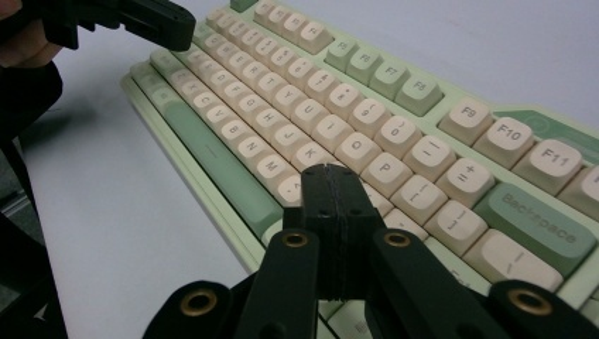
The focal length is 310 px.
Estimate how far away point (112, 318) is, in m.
0.161
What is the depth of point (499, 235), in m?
0.116
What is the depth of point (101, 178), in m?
0.221
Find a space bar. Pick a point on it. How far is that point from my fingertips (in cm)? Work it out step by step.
Where the fingertips would meet: at (323, 187), depth ≈ 11.2 cm
Space bar: at (254, 204), depth ≈ 15.1 cm
Ahead = object depth - fingertip depth = 15.1 - 11.2 = 3.9 cm
Right of the fingertips ≈ -3.0 cm
Down from the fingertips ≈ 1.1 cm
Total distance = √(ahead² + right² + down²) = √(3.9² + (-3.0)² + 1.1²) = 5.0 cm
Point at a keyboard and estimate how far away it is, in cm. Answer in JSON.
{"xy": [283, 98], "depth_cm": 18.4}
